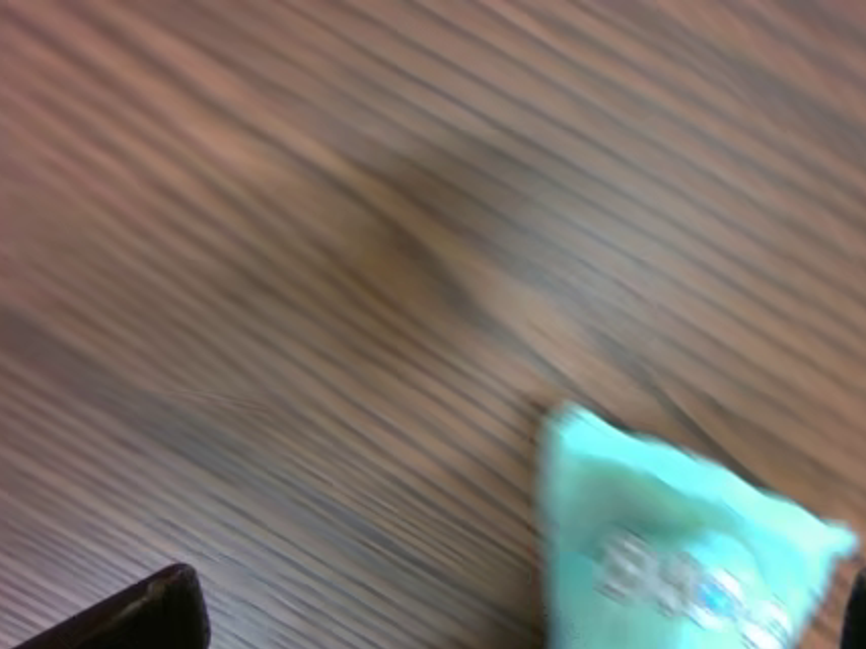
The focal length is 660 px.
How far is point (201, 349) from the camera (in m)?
0.16
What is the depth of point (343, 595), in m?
0.17
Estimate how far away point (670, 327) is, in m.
0.17
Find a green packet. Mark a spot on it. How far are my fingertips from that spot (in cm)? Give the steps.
Where the fingertips would meet: pixel (520, 604), depth ≈ 9.5 cm
Green packet: pixel (692, 560), depth ≈ 16.7 cm
Forward = object depth - fingertip depth = 16.7 - 9.5 = 7.2 cm
Right of the fingertips ≈ 4.4 cm
Down from the fingertips ≈ 1.6 cm
Total distance = √(forward² + right² + down²) = √(7.2² + 4.4² + 1.6²) = 8.6 cm
